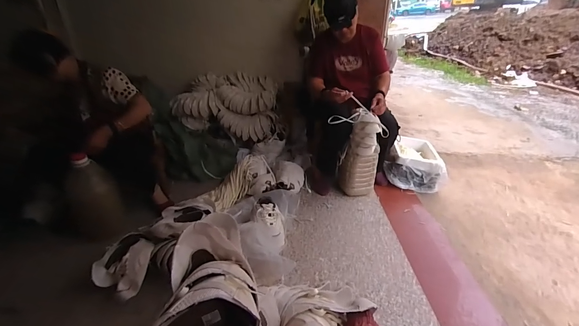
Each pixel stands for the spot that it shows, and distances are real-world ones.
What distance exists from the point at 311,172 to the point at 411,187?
0.559 m

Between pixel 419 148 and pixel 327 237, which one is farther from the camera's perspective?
pixel 419 148

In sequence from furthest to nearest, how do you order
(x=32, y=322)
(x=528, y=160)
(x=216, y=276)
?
1. (x=528, y=160)
2. (x=32, y=322)
3. (x=216, y=276)

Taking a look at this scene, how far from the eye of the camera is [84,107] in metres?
1.198

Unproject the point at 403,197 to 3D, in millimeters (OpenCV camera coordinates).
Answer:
(599, 180, 1520)

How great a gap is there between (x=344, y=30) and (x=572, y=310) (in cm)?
145.1

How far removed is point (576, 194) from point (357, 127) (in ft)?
4.830

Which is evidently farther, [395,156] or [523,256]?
[395,156]

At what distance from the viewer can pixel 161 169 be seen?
54.90 inches

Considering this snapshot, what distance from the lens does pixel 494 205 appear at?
155.1 centimetres

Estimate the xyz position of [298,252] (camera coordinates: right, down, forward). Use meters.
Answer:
(0.039, 0.375, 1.210)

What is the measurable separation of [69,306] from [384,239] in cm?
123.4

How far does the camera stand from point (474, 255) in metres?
1.212

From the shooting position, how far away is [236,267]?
0.477 m

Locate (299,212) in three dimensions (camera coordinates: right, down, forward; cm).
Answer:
(4.8, 24.4, 142.1)

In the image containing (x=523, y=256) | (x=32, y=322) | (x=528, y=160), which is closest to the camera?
(x=32, y=322)

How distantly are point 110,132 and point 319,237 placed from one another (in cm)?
96.7

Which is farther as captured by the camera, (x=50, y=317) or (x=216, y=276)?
(x=50, y=317)

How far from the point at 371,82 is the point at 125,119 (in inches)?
47.93

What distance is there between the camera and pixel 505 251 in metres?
1.261

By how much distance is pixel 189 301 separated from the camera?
15.48 inches

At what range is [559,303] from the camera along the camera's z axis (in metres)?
1.056

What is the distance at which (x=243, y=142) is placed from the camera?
1.861 metres
